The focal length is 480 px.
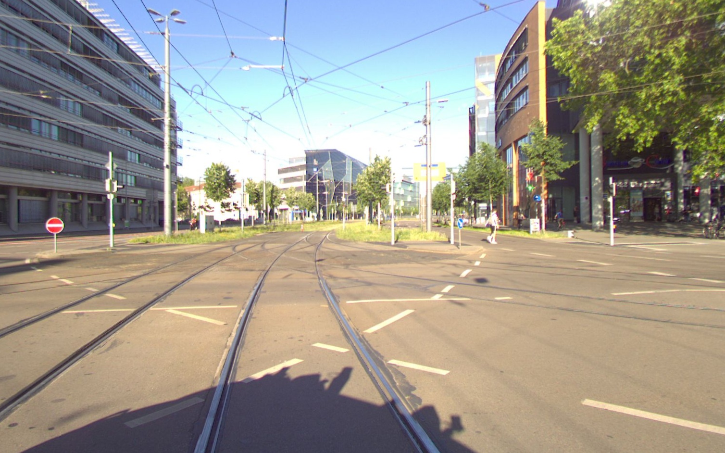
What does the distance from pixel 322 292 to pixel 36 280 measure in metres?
7.84

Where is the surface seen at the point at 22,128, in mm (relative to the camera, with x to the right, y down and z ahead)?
(-29861, -8323, 39790)

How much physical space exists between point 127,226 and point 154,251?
42.5 meters

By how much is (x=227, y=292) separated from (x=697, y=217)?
58544mm

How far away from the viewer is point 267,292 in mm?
10380

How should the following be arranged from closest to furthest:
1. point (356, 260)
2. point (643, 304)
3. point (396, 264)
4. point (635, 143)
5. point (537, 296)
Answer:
point (643, 304) → point (537, 296) → point (396, 264) → point (356, 260) → point (635, 143)

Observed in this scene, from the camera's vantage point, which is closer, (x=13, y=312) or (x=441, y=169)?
(x=13, y=312)

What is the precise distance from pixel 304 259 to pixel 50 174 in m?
37.5

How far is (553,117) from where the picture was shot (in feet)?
173

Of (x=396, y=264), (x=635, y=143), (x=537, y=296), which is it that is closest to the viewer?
(x=537, y=296)

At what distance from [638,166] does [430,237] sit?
30.9 meters

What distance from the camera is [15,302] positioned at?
8.75 m

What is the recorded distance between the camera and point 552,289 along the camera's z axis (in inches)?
423

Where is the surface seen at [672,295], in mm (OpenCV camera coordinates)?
(5917, 1281, 9709)

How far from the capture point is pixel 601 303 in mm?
9094

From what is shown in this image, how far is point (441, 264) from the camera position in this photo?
17.4 meters

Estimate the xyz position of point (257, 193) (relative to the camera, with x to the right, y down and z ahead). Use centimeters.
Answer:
(-1144, -349, 5155)

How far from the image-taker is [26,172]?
40422 mm

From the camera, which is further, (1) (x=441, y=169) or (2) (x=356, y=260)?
(1) (x=441, y=169)

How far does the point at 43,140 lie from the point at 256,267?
127 ft

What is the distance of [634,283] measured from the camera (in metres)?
11.8

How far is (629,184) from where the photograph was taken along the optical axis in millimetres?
49213

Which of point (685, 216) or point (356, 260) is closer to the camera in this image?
point (356, 260)
